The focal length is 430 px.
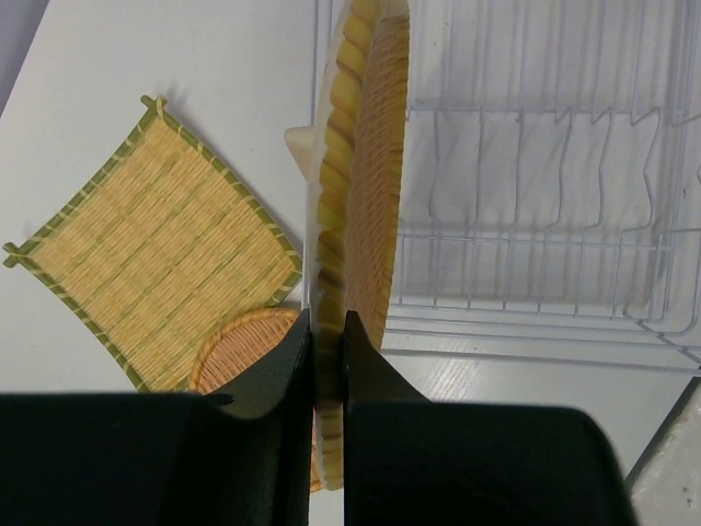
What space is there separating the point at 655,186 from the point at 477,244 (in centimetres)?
15.7

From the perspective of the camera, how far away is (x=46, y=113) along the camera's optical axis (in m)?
0.41

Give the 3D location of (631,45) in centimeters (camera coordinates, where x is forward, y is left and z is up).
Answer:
(35.5, -23.7, 18.5)

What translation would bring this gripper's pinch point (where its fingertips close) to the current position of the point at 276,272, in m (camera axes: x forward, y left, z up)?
(0.242, 0.060, 0.012)

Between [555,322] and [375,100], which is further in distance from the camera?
[555,322]

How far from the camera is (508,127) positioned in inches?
14.61

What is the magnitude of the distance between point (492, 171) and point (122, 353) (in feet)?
1.28

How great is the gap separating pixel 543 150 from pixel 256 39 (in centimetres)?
27.5

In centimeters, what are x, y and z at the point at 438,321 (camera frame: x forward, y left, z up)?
(39.0, -8.2, -5.1)

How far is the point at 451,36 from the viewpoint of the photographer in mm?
370

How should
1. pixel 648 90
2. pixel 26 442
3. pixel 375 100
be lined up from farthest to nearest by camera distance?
1. pixel 648 90
2. pixel 375 100
3. pixel 26 442

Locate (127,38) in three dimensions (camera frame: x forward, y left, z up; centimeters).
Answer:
(40.0, 20.9, 21.4)

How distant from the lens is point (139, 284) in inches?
16.32

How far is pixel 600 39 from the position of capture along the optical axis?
35.8 cm

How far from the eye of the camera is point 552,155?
1.211 ft

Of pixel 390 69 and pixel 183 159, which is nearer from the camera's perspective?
pixel 390 69

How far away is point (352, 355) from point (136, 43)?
428 millimetres

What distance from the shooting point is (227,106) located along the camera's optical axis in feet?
1.30

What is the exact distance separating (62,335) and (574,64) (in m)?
0.55

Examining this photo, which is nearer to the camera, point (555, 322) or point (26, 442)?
point (26, 442)

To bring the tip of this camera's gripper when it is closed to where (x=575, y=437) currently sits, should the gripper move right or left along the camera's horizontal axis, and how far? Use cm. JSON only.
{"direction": "right", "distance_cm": 2.3}

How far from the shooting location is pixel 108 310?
0.42 meters

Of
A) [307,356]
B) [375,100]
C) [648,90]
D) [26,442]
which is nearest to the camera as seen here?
[26,442]

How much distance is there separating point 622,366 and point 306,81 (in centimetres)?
38.0

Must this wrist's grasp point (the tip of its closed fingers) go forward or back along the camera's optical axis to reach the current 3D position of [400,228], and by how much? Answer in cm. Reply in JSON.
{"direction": "forward", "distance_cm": 23.8}

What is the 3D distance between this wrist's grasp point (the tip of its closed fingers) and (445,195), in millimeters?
262

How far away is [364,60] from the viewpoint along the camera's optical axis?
9.5 cm
